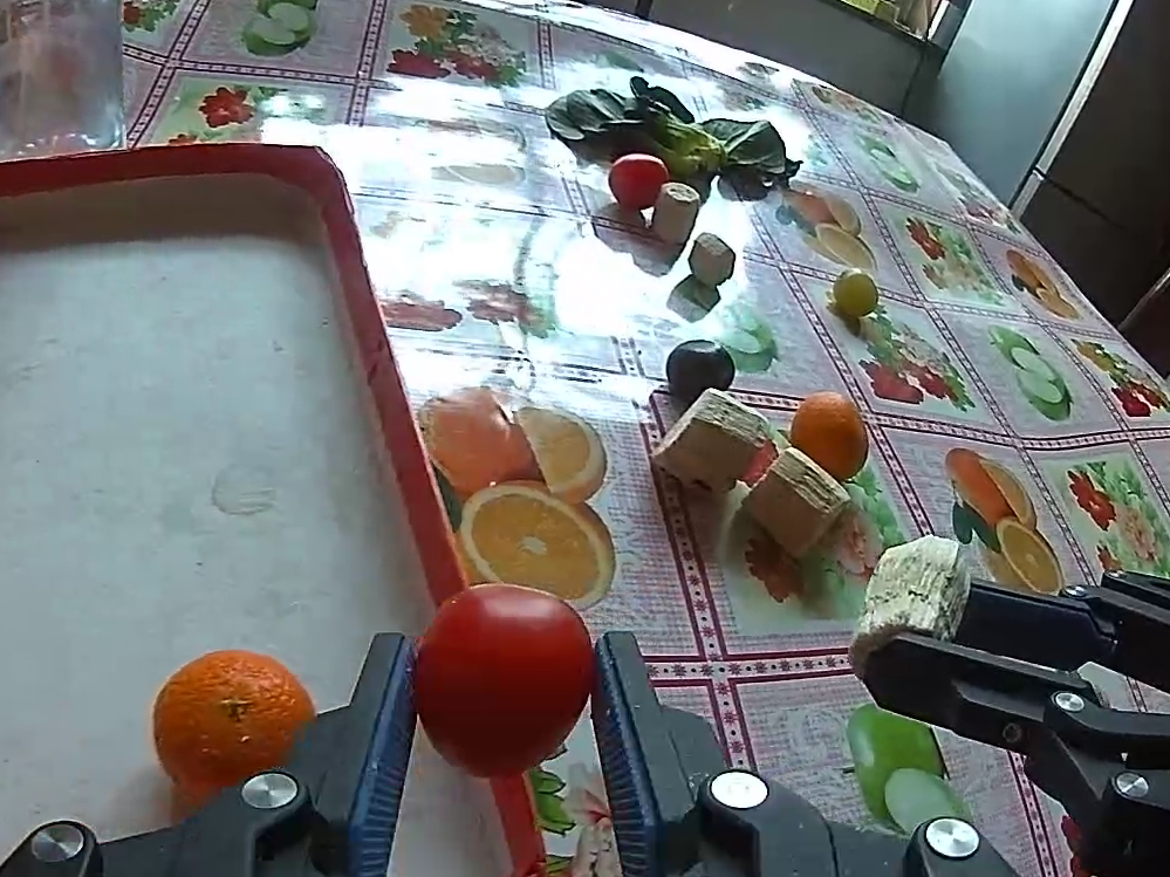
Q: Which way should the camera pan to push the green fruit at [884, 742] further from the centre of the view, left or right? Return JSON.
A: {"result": "left"}
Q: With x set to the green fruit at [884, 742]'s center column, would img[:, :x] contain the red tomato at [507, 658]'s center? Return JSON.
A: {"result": "yes"}
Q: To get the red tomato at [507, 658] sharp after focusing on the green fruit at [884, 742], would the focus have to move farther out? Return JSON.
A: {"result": "no"}
